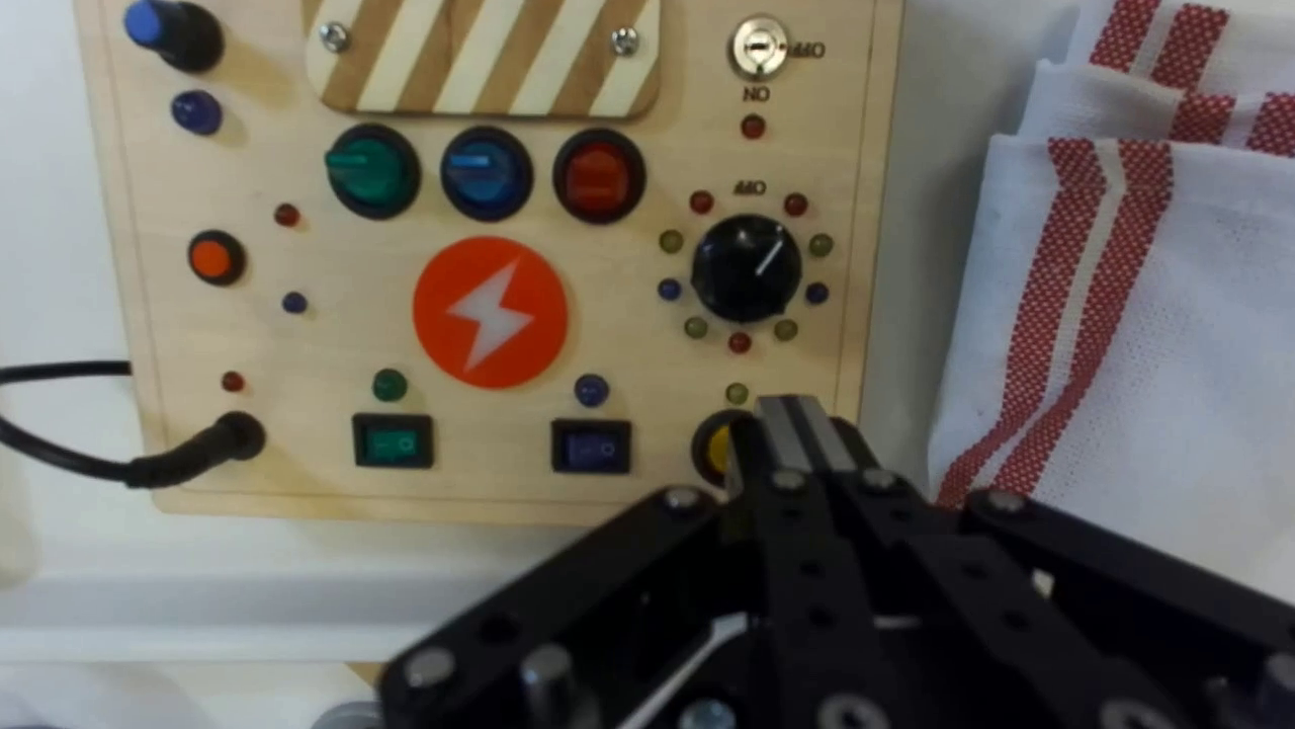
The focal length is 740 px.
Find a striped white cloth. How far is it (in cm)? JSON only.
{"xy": [1194, 354], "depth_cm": 16.1}
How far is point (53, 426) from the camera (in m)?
0.232
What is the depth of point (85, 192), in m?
0.212
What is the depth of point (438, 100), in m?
0.173
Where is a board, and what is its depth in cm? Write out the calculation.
Position in the image: (486, 437)
Endpoints: (115, 262), (874, 262)
Apparent size = 874 - 115 = 759 px
Real size ≈ 19.2 cm
Depth = focal length × real size / apparent size = 740 × 19.2 / 759 = 18.7 cm
